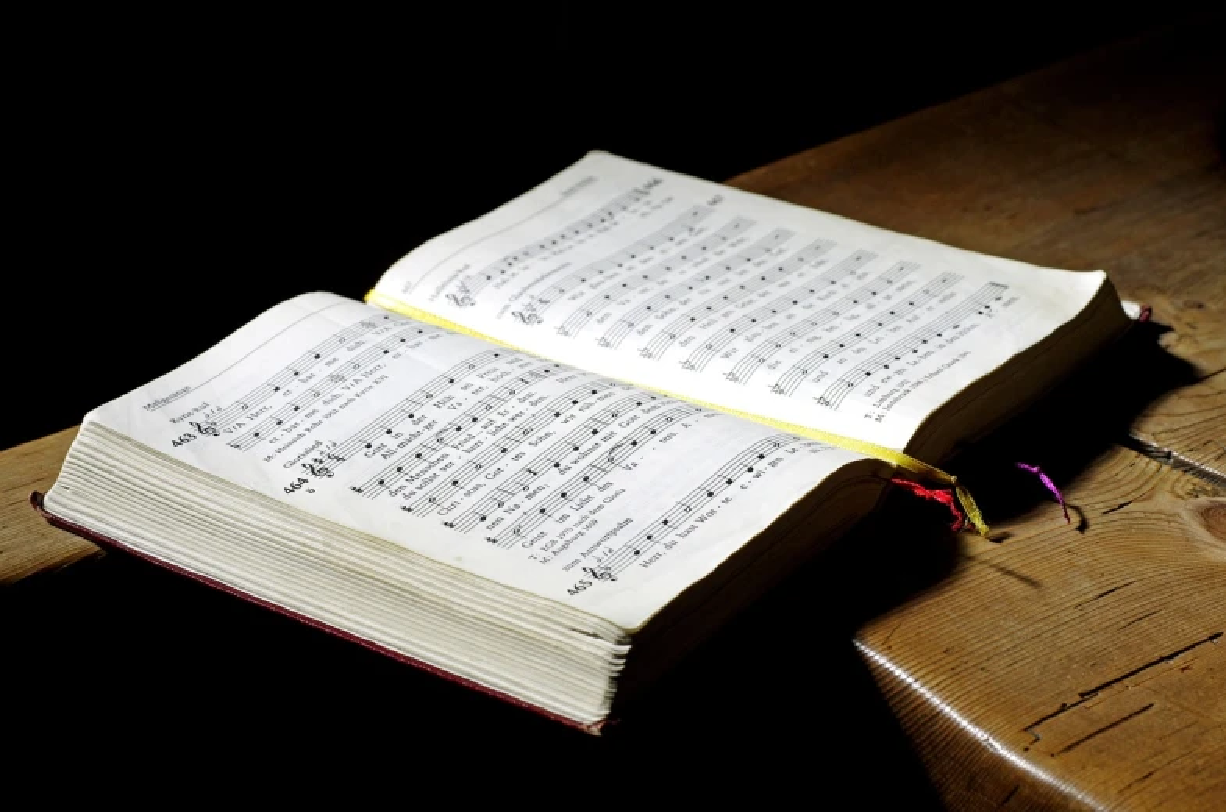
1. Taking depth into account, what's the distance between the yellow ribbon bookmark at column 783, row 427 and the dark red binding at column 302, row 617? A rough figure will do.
5 inches or so.
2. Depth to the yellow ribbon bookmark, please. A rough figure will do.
Depth: 20 inches.
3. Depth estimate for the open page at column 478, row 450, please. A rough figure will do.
Its depth is about 19 inches.
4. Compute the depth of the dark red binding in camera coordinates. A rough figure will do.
The depth is 18 inches.
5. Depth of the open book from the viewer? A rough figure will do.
Roughly 19 inches from the viewpoint.
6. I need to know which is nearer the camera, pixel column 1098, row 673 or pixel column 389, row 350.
The nearer one is pixel column 1098, row 673.
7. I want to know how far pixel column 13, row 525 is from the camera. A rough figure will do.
The depth is 20 inches.
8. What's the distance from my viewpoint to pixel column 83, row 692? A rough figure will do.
Estimated at 20 inches.
